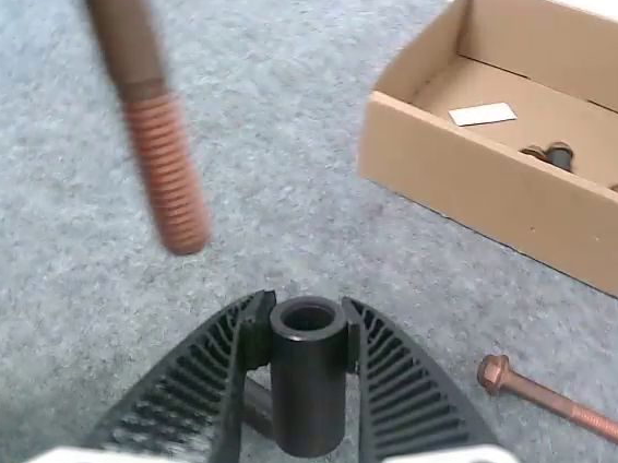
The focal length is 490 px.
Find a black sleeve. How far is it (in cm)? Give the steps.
Position in the image: (306, 372)
Opposite edges: (311, 296), (311, 456)
Span in pixels = 456 - 296 = 160 px
True span ≈ 4.3 cm
Distance = focal length × true span / span in pixels = 490 × 4.3 / 160 = 13.2 cm
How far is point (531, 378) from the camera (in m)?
0.260
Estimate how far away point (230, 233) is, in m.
0.303
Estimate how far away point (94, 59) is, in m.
0.398
